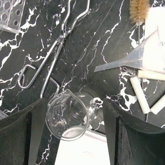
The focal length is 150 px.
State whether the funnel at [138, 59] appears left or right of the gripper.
Right.
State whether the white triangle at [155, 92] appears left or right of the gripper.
Right.
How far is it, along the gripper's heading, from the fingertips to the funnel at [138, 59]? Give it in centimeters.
7.1 centimeters.
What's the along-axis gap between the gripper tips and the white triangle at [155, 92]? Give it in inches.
1.7 inches.
